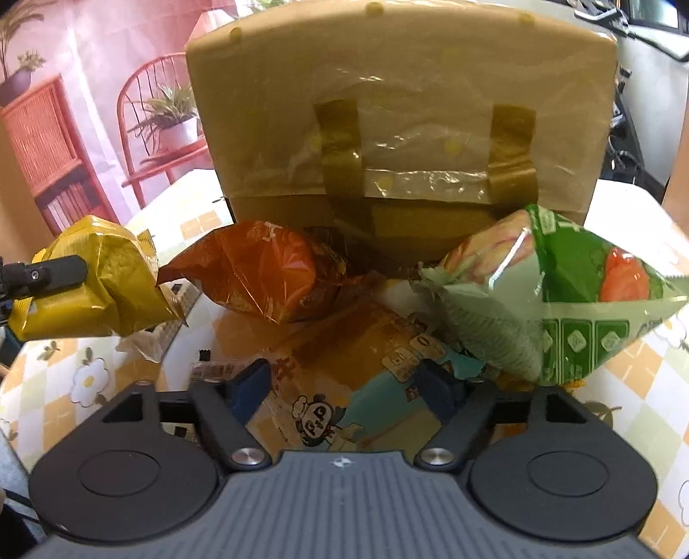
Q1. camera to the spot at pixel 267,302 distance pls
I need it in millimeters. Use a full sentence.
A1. Measured from the camera, the spot at pixel 267,302 is 171 millimeters away.

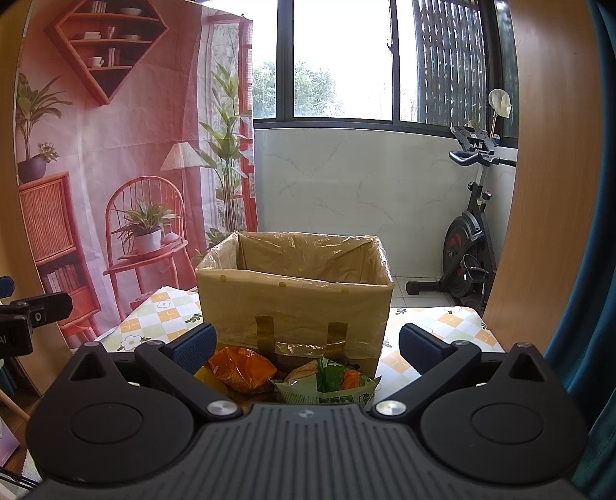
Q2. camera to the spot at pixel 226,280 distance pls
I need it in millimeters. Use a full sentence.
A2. Measured from the camera, the spot at pixel 226,280 is 399 millimeters away.

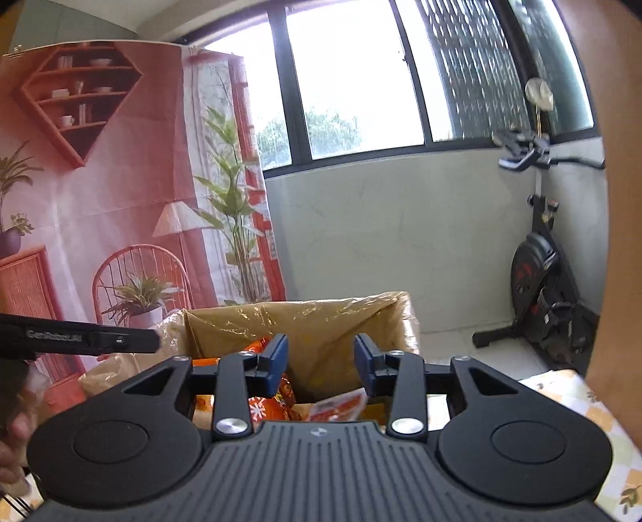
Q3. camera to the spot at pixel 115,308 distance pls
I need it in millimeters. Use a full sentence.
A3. Measured from the camera, the spot at pixel 115,308 is 885 millimeters away.

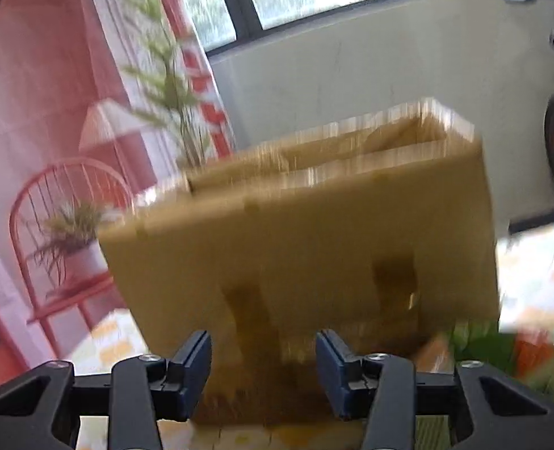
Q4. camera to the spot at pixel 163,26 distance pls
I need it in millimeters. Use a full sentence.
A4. Measured from the camera, the spot at pixel 163,26 is 1345 millimeters away.

